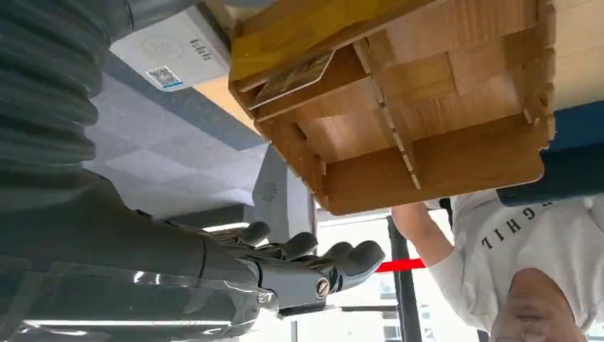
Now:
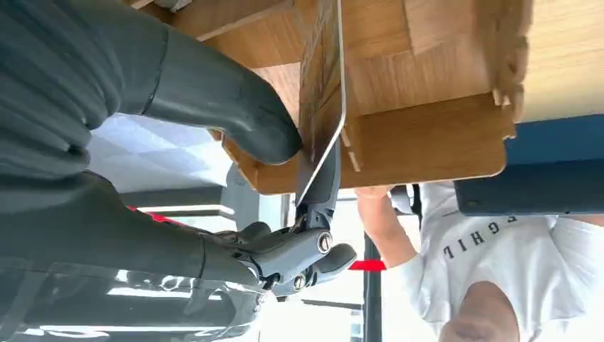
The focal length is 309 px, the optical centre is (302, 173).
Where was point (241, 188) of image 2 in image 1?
[268, 204]
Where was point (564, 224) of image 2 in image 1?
[602, 204]
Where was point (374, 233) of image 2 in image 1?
[409, 232]
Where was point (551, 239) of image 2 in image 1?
[591, 219]
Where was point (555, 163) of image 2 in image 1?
[591, 147]
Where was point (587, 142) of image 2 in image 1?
out of view
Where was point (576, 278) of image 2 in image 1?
out of view
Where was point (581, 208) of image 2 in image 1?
out of view
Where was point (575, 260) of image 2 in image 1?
out of view
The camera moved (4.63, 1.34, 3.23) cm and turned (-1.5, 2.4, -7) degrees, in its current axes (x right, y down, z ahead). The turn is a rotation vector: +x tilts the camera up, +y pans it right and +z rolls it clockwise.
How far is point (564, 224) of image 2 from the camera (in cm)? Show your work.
In image 1: (602, 204)
Lens distortion: small
Corrected for the turn = (602, 204) rotated by (1.5, -2.4, 7) degrees = (572, 229)
Disparity in x = 572 − 564 = 8 px, too small to triangulate
Depth ≈ 68.3 cm
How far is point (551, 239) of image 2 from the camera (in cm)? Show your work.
In image 1: (591, 219)
Lens distortion: small
Corrected for the turn = (591, 219) rotated by (1.5, -2.4, 7) degrees = (560, 242)
Disparity in x = 560 − 551 = 9 px, too small to triangulate
Depth ≈ 69.7 cm
